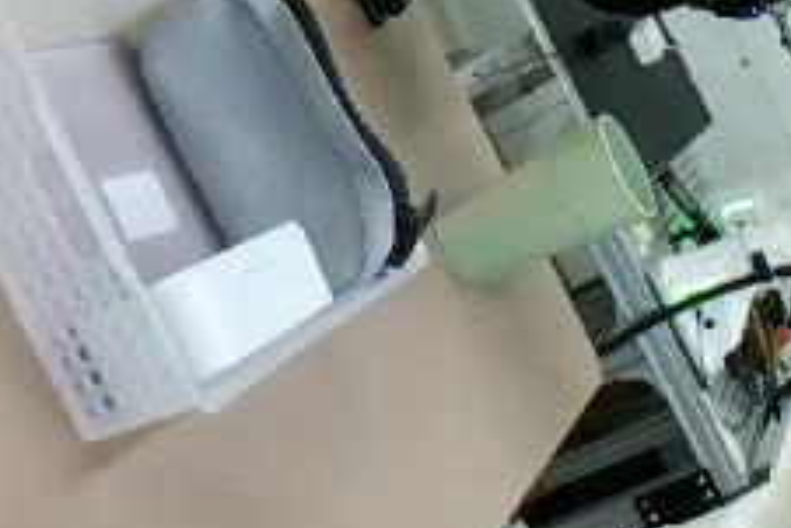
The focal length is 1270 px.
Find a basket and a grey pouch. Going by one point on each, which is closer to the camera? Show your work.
Basket: pixel (26, 92), depth: about 51.0 cm
Grey pouch: pixel (274, 145), depth: about 70.1 cm
Depths: 51.0 < 70.1
Closer to the camera: basket
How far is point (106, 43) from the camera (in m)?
0.706
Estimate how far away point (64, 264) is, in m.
0.532
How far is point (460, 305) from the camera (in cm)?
97.5
